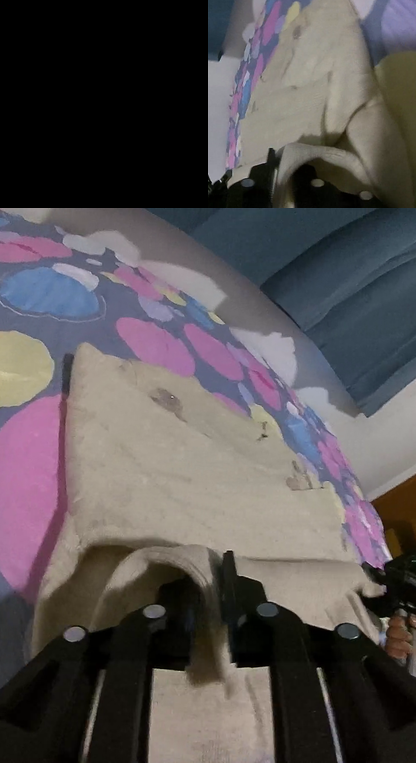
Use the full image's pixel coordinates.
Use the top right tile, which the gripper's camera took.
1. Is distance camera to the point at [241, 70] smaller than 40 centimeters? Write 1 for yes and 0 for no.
0
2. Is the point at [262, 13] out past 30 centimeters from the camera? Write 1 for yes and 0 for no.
1
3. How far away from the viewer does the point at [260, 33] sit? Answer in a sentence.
Its depth is about 55.2 centimeters.
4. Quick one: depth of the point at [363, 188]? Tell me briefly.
Close to 8.3 centimeters.
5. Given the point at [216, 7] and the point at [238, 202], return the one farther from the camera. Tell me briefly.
The point at [216, 7], I'd say.
